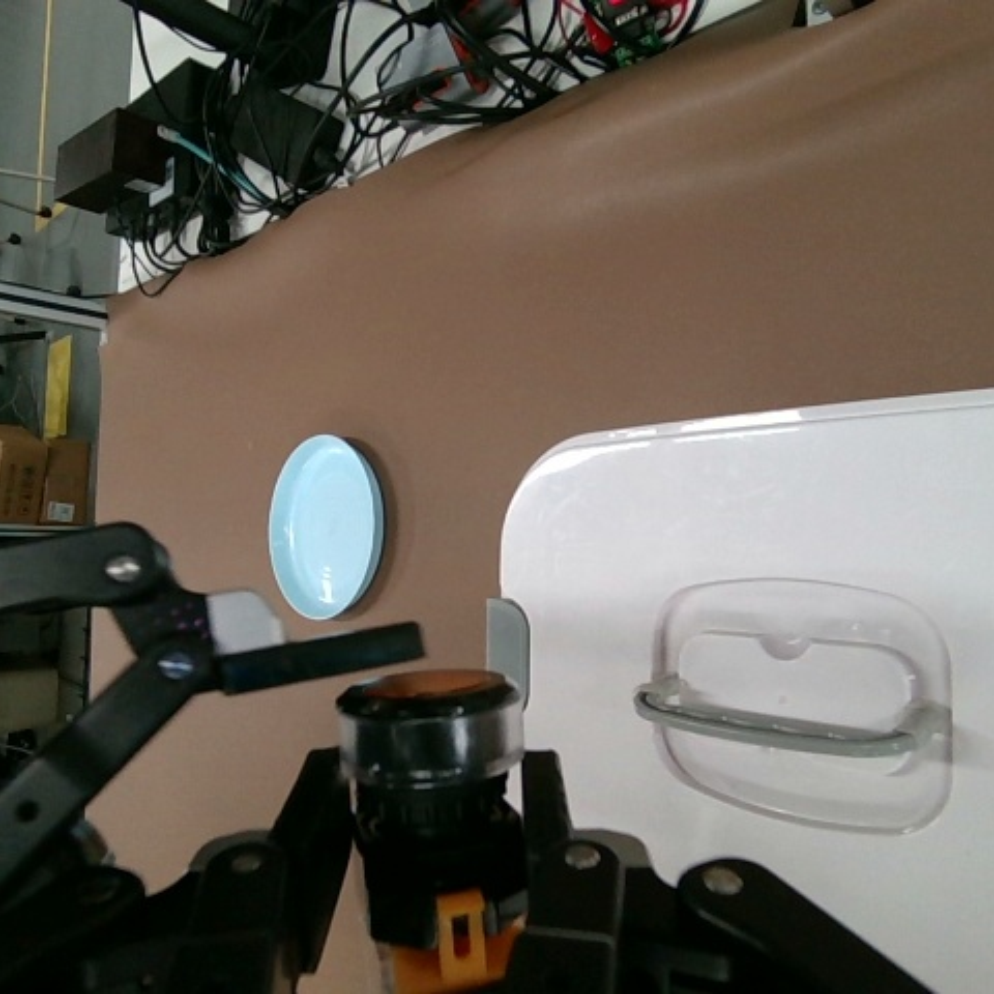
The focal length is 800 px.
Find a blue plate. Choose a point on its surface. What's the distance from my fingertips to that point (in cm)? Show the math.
Where the fingertips would meet: at (432, 791), depth: about 16.4 cm
Blue plate: at (326, 512), depth: about 80.9 cm
Ahead = object depth - fingertip depth = 80.9 - 16.4 = 64.5 cm
Right of the fingertips: about -15.0 cm
Down from the fingertips: about -4.7 cm
Distance = sqrt(ahead^2 + right^2 + down^2) = sqrt(64.5^2 + (-15.0)^2 + (-4.7)^2) = 66.4 cm
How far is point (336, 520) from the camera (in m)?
0.793
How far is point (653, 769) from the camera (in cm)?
36.9
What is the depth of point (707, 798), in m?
0.350
